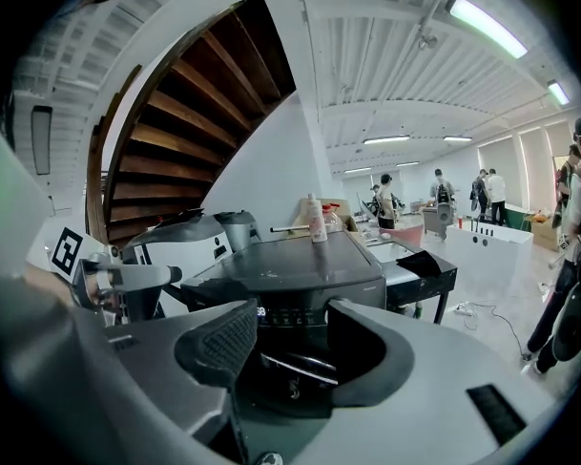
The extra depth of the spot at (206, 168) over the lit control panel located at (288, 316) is 4.3 ft.
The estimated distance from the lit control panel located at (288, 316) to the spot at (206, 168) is 6.5 ft.
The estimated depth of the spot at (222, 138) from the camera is 4.4 ft.
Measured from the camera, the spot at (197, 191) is 5.7 ft away.
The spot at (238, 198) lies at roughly 5.9 ft from the camera.
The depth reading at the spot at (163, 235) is 1.9 ft.
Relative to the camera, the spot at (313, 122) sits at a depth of 5.9 ft.
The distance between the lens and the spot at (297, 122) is 5.0 ft.
